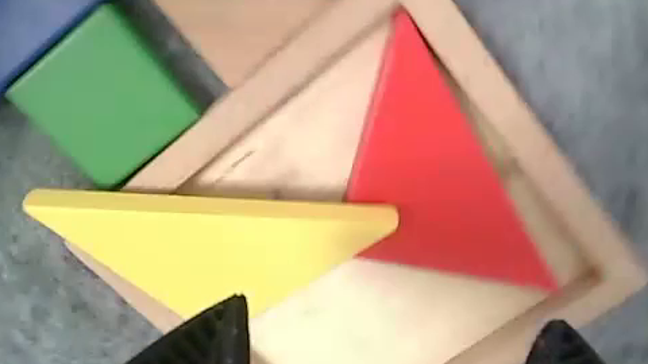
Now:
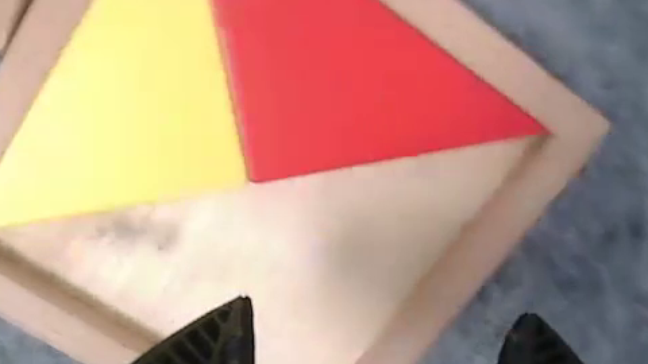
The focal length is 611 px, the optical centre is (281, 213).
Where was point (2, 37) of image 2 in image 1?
[233, 76]
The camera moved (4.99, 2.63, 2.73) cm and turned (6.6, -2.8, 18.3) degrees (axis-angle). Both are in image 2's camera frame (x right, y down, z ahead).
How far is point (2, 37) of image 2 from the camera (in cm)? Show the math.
Match in image 1: (233, 76)
Lens distortion: small
Corrected for the turn = (233, 76) rotated by (-6.6, 2.8, -18.3) degrees = (234, 164)
Shift in x = 234 − 2 = 232 px
Pixels from centre = 234 − 281 = -47 px
Depth = (focal length × move right − pixels from centre × move ahead) / shift = (611 × 4.99 − (-47) × 2.73) / 232 = (3048.89 − (-128.31)) / 232 = 3177.2 / 232 = 13.7 cm
